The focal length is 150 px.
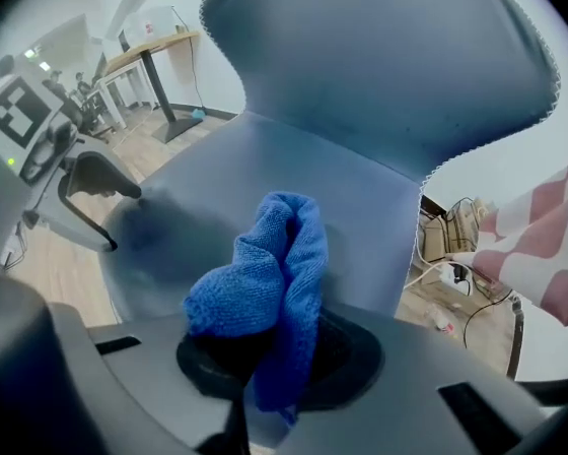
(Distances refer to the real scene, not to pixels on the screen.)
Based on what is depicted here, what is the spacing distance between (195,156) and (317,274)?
0.820 feet

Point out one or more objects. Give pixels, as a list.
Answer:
- bunched blue cloth (271, 284)

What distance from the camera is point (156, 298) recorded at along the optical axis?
11.9 cm

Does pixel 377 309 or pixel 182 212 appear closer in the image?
pixel 377 309

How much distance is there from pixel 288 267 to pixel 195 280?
9.5 centimetres

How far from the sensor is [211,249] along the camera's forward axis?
0.145 m

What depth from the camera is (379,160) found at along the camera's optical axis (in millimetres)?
203

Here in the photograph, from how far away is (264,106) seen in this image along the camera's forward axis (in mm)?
244

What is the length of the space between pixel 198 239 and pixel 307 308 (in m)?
0.129

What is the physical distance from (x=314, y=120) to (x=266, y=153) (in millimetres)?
102

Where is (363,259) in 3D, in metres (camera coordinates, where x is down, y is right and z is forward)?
(0.033, 0.081, 0.146)

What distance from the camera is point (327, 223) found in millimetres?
164

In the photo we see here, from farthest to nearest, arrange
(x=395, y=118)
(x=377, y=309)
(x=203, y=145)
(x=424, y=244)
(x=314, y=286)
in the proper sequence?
1. (x=424, y=244)
2. (x=203, y=145)
3. (x=395, y=118)
4. (x=377, y=309)
5. (x=314, y=286)

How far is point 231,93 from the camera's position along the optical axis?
31.71 inches

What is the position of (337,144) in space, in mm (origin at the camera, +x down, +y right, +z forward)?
(-136, 88, 225)

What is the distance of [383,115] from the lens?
0.500 ft

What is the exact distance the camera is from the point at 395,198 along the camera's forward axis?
0.593 feet

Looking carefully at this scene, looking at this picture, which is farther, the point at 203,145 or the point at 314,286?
the point at 203,145
